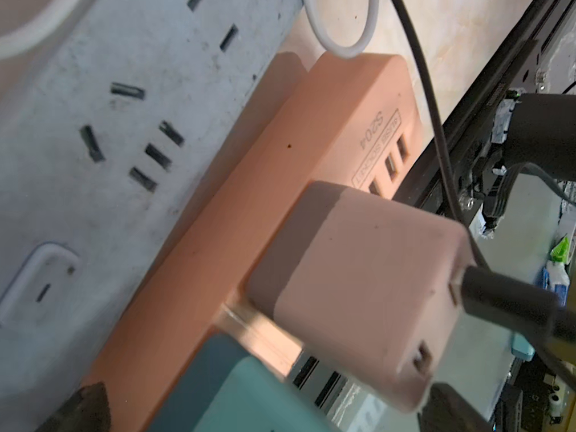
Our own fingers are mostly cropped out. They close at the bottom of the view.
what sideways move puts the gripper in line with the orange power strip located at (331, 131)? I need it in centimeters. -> right by 2.5 centimetres
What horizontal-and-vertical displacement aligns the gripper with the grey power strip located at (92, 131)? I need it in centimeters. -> left by 3.5 centimetres / up by 6.3 centimetres
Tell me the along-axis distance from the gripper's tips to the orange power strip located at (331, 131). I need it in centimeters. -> ~6.2 centimetres
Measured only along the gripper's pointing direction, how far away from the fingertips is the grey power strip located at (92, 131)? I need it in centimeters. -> ~1.6 centimetres
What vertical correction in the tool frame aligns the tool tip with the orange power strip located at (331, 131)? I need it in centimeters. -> up by 4.8 centimetres
